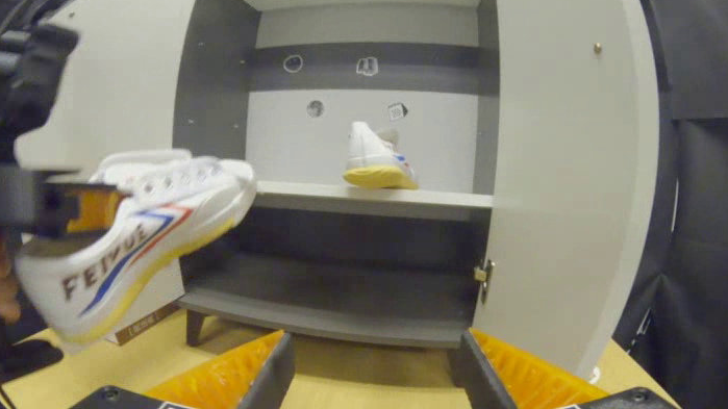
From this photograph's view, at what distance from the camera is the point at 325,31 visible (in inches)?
24.85

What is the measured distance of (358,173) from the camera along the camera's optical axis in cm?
37.6

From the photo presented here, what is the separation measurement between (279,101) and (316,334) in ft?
1.74

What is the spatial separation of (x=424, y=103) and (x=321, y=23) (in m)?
0.31

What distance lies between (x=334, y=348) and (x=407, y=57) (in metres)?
0.65

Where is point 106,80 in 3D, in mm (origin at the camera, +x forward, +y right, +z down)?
(289, -317, -173)

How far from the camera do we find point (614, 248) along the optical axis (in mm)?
132

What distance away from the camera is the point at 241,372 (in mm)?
106

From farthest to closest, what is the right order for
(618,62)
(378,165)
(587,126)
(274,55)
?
1. (274,55)
2. (378,165)
3. (587,126)
4. (618,62)

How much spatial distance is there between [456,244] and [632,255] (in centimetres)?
54.6

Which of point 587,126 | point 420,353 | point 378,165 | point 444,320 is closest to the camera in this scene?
point 587,126

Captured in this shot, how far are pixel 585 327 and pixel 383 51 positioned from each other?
64.9 cm

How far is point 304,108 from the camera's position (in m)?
0.66

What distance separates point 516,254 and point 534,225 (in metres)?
0.05

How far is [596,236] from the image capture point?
0.15 m

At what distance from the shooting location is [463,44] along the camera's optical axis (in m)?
0.59

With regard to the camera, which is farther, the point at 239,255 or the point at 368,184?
the point at 239,255

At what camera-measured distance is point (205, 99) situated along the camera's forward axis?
1.700 ft

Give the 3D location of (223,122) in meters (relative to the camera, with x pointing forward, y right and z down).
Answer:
(0.590, -0.274, -0.181)

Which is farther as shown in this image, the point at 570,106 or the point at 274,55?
the point at 274,55

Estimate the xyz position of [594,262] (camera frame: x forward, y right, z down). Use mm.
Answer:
(152, 129, 37)

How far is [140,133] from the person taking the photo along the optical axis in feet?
1.22

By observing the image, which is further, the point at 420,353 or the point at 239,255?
the point at 239,255
